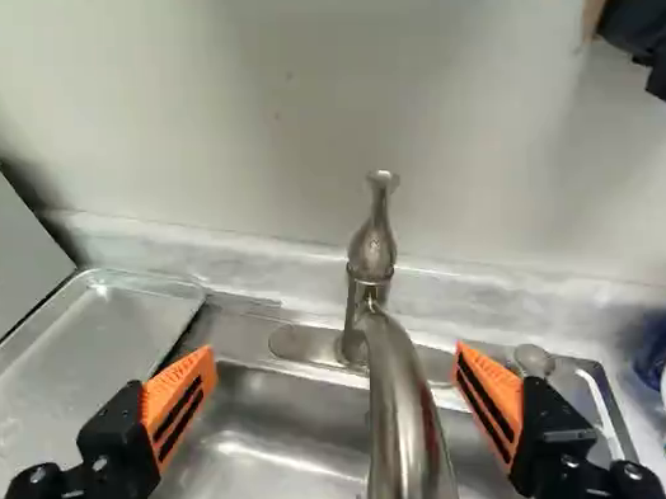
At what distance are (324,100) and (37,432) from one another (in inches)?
19.32

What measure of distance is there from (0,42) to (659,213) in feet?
2.41

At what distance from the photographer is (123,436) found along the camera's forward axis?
0.10 metres

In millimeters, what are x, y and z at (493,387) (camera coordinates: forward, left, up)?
(131, -72, -63)

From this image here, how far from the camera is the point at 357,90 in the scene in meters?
0.31

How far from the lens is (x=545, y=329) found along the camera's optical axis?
404 mm

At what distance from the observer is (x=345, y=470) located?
1.472 ft

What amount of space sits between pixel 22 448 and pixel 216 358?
0.739 ft

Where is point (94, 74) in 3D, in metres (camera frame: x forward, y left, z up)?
(0.351, 0.262, 0.191)

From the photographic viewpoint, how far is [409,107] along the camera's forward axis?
1.007 ft

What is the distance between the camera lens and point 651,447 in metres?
0.30

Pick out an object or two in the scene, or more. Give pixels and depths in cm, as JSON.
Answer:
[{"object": "tray", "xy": [71, 353], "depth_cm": 40.5}, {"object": "tap", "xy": [413, 455], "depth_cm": 13.9}]

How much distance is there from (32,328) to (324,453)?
18.66 inches

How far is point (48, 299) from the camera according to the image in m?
0.46

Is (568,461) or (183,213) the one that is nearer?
(568,461)

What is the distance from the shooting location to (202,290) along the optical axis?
0.47m

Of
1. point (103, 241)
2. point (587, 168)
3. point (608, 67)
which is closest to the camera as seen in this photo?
point (608, 67)

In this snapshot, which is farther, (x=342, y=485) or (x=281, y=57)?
(x=342, y=485)
